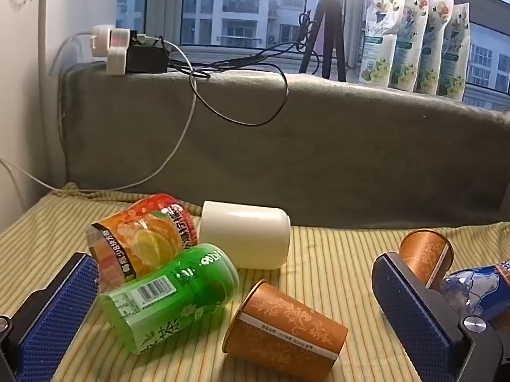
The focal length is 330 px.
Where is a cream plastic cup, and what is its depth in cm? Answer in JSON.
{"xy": [244, 235], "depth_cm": 34.2}
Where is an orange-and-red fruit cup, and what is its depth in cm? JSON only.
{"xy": [143, 235], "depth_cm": 29.7}
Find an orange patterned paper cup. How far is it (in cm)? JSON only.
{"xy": [285, 330], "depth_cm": 21.9}
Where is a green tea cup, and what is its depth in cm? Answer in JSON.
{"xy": [169, 295], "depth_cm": 24.9}
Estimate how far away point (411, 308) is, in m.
0.07
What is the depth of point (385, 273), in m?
0.09
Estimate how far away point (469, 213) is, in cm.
50.2
